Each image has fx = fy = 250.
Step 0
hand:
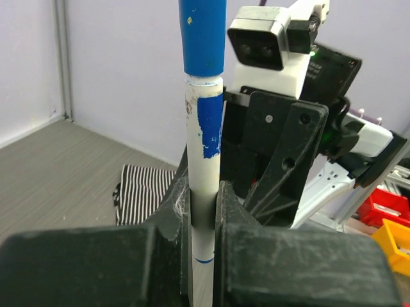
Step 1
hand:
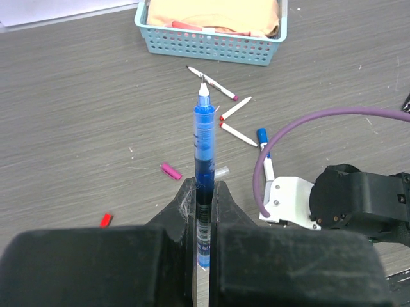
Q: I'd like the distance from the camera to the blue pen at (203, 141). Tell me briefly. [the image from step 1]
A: The blue pen at (203, 141) sits about 4.3 inches away.
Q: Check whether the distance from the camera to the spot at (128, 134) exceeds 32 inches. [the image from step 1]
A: nope
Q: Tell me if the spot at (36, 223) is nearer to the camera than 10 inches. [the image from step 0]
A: nope
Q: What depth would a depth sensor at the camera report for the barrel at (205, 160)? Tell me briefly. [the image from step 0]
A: Looks like 4.2 inches.
